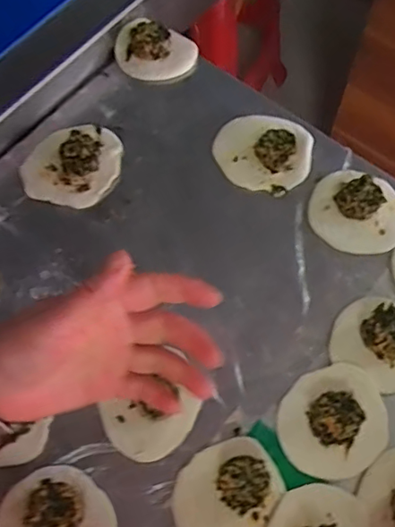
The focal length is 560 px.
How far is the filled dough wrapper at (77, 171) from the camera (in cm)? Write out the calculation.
Edge pixels: (19, 168), (121, 168)
Real size ≈ 10.3 cm
Size in pixels = 121 - 19 = 102 px
Distance from the camera = focal length × real size / size in pixels = 560 × 10.3 / 102 = 56.5 cm
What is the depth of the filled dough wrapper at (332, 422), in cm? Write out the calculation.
Edge pixels: (333, 363), (333, 481)
Real size ≈ 10.0 cm
Size in pixels = 481 - 363 = 118 px
Distance from the camera = focal length × real size / size in pixels = 560 × 10.0 / 118 = 47.5 cm
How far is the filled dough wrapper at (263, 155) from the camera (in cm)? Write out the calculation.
Edge pixels: (211, 153), (312, 153)
Real size ≈ 10.4 cm
Size in pixels = 312 - 211 = 101 px
Distance from the camera = focal length × real size / size in pixels = 560 × 10.4 / 101 = 57.7 cm
